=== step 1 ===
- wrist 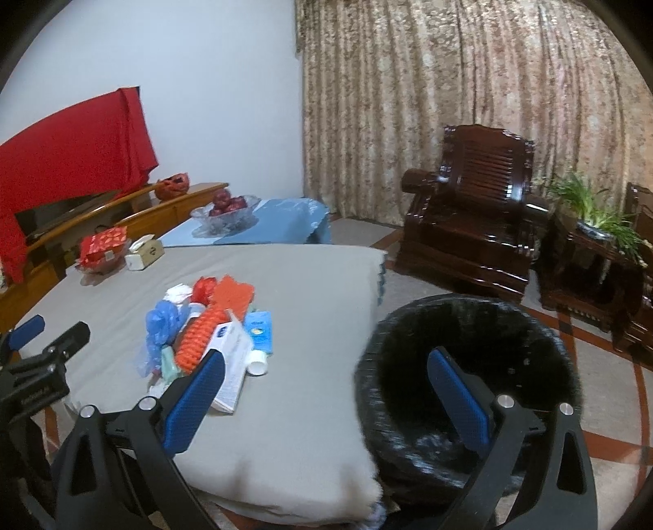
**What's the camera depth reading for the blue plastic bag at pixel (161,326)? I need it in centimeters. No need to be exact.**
31 cm.

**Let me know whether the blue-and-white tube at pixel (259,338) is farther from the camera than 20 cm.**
Yes.

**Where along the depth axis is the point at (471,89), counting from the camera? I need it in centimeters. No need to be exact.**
124 cm.

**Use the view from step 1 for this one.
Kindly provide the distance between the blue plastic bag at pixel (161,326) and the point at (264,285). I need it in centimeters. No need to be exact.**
24 cm.

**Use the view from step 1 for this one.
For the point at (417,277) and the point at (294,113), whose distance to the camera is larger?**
The point at (294,113).

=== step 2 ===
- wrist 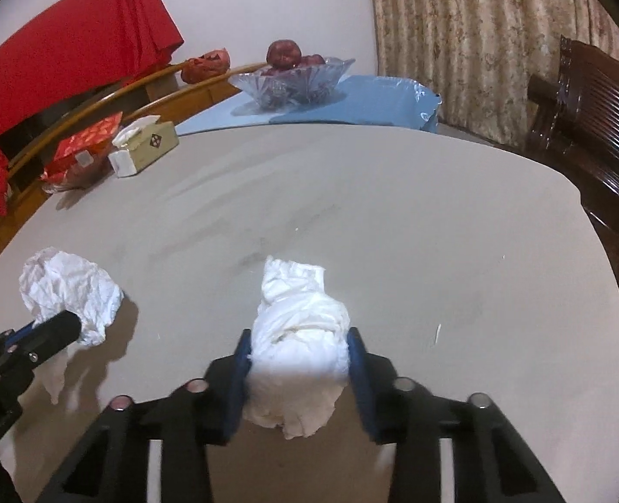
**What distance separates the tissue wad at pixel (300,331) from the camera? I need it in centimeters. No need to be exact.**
10 cm.

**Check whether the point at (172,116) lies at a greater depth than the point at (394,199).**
Yes.

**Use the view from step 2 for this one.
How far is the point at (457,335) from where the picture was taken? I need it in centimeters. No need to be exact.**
12 cm.

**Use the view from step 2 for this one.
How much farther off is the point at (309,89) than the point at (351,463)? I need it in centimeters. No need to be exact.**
35 cm.

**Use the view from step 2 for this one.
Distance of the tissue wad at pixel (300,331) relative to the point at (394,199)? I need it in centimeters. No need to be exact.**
15 cm.

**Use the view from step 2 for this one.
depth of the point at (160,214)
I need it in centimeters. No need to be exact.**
26 cm.

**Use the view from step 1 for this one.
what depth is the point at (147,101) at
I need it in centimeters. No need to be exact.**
108 cm.

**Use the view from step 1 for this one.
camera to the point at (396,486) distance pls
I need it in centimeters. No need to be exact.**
18 cm.

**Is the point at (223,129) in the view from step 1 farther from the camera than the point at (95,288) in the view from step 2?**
Yes.

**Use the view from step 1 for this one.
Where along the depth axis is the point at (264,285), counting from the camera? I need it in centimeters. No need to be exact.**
51 cm.

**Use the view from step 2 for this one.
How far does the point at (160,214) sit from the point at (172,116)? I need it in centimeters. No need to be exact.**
98 cm.

